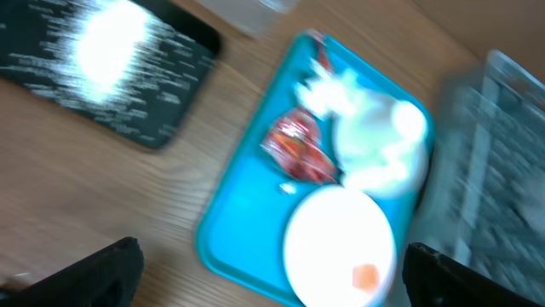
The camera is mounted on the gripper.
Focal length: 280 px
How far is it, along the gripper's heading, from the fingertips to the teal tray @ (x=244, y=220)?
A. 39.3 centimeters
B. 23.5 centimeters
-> B
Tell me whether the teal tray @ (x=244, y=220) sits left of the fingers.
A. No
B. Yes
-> B
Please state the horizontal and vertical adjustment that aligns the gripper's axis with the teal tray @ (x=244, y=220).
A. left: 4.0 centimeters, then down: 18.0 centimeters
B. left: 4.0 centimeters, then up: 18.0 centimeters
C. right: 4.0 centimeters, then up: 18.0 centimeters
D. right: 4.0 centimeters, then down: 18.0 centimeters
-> A
